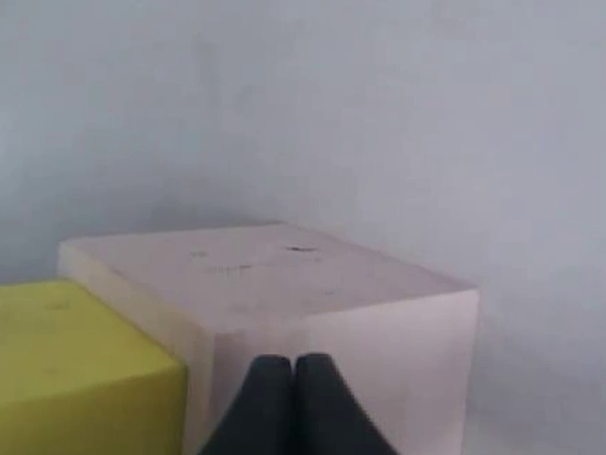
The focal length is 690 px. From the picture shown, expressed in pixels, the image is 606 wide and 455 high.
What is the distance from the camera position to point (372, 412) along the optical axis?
0.536 feet

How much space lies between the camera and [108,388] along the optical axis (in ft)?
0.411

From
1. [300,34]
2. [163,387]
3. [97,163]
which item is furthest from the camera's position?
[97,163]

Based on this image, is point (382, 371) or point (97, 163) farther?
point (97, 163)

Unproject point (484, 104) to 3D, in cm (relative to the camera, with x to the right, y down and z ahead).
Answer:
(4.5, -3.1, 17.3)

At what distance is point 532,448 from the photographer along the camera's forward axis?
0.555 feet

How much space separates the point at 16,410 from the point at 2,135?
426 millimetres

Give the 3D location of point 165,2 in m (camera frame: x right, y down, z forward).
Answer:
(-0.059, -0.098, 0.297)

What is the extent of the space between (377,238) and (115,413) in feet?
0.334

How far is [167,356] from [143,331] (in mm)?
13

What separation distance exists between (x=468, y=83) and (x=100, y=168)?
9.34 inches

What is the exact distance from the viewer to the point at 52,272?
1.408ft

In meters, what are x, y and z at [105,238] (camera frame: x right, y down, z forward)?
(-0.055, 0.003, 0.191)

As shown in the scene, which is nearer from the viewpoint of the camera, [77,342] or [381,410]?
[77,342]

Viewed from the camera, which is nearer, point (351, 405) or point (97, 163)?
point (351, 405)

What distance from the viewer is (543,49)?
0.525 feet

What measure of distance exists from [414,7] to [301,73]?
0.051m

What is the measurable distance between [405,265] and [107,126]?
21.4cm

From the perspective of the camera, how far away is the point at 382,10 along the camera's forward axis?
198 millimetres

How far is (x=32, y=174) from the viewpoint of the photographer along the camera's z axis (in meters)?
0.446

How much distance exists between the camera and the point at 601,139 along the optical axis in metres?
0.151

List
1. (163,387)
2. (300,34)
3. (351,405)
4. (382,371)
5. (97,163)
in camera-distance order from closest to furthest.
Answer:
1. (351,405)
2. (163,387)
3. (382,371)
4. (300,34)
5. (97,163)

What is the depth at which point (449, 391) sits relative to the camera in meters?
0.181
